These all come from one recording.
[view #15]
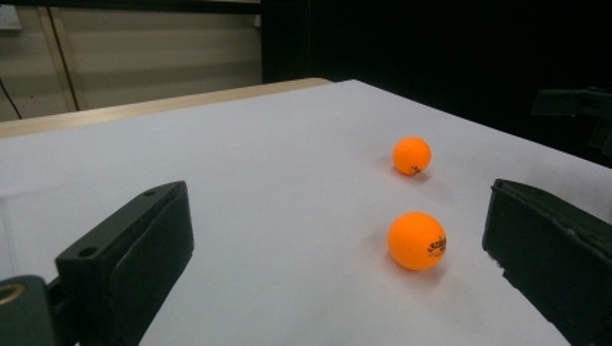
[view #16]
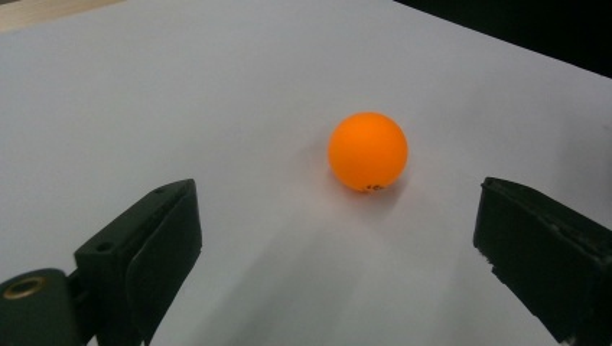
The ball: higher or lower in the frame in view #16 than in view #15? Higher
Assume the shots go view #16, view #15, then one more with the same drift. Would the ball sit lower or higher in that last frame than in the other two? Lower
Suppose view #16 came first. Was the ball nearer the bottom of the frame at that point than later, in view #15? No
